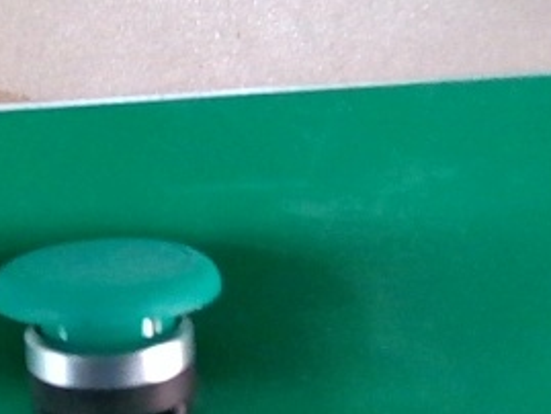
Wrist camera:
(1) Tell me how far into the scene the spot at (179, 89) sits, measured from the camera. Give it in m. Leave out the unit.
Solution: 0.219
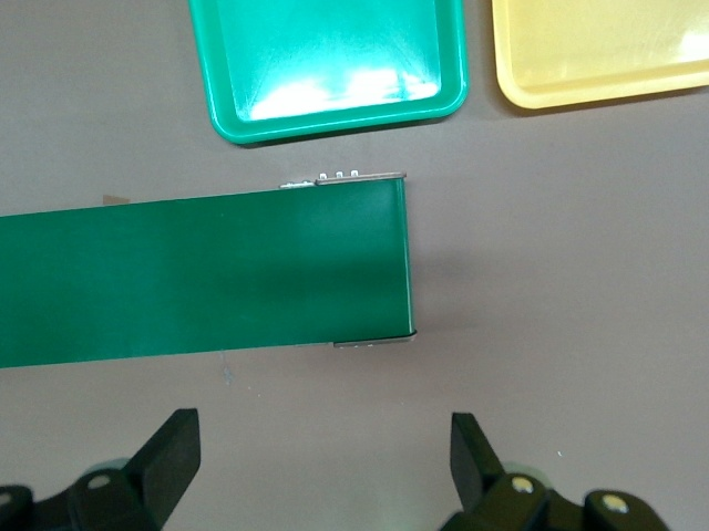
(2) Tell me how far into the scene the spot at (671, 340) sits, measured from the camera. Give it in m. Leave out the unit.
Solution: 0.484
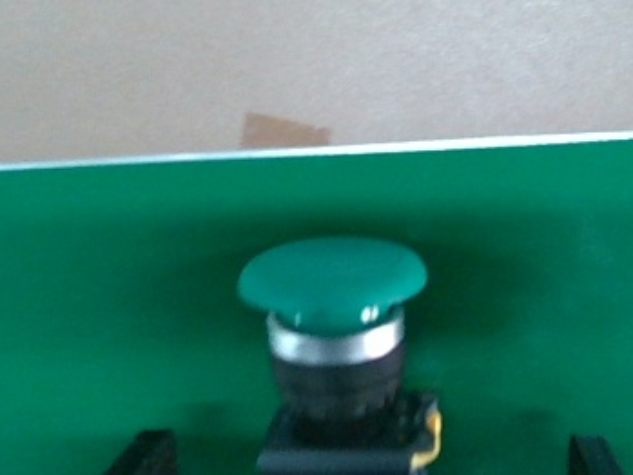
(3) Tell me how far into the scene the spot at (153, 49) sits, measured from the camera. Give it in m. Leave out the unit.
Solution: 0.242
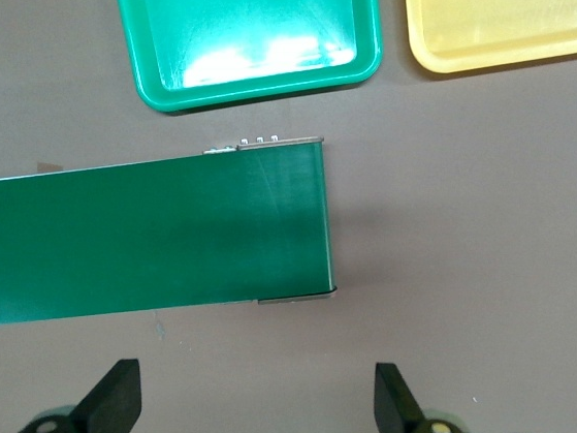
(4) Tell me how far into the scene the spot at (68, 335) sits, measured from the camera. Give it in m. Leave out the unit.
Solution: 0.493
